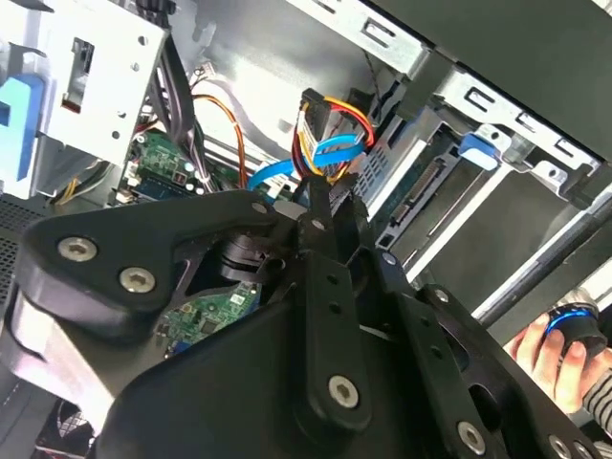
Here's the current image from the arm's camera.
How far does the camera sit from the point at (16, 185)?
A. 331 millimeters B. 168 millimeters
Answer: B. 168 millimeters
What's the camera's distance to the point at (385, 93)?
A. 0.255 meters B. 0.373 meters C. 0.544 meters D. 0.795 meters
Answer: A. 0.255 meters
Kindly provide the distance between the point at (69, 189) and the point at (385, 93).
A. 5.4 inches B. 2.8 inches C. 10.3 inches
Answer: C. 10.3 inches
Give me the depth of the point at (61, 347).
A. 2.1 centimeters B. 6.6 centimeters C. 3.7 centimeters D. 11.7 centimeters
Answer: B. 6.6 centimeters
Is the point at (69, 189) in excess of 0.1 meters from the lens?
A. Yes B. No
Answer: A. Yes
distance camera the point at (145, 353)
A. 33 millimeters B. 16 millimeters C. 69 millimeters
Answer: C. 69 millimeters
